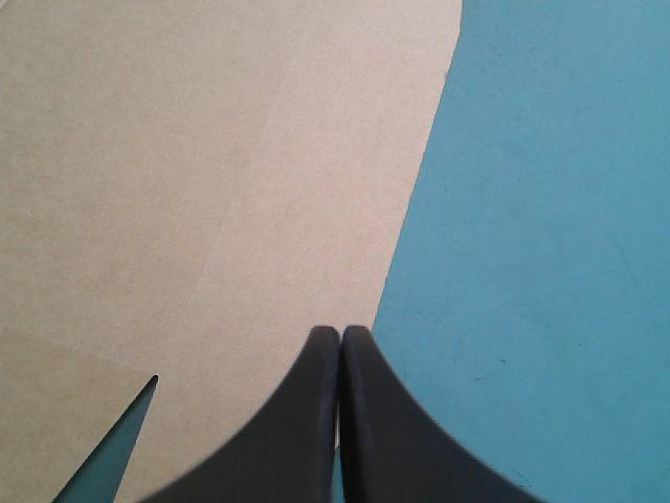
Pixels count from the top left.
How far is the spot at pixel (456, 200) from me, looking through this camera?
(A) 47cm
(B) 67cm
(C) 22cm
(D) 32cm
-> (D) 32cm
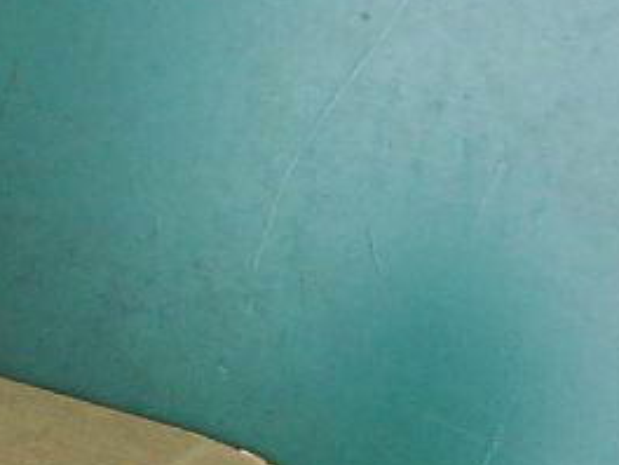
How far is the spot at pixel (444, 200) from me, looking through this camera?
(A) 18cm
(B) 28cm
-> (B) 28cm
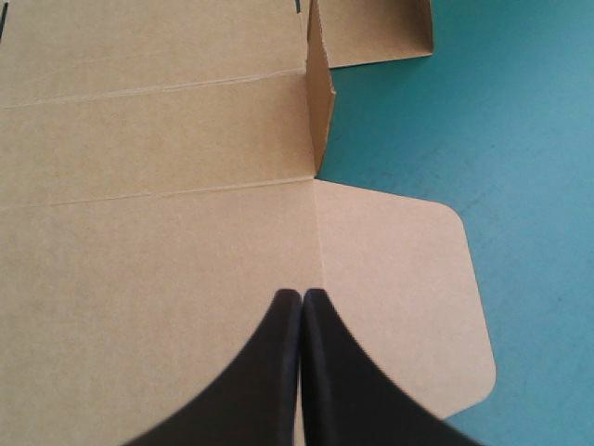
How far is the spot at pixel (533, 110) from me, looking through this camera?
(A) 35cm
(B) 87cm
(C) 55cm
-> (A) 35cm
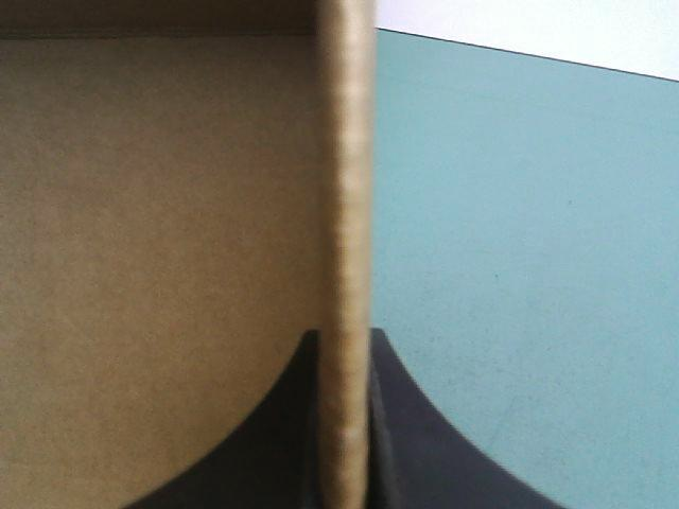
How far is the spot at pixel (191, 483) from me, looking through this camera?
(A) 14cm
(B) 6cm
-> (B) 6cm
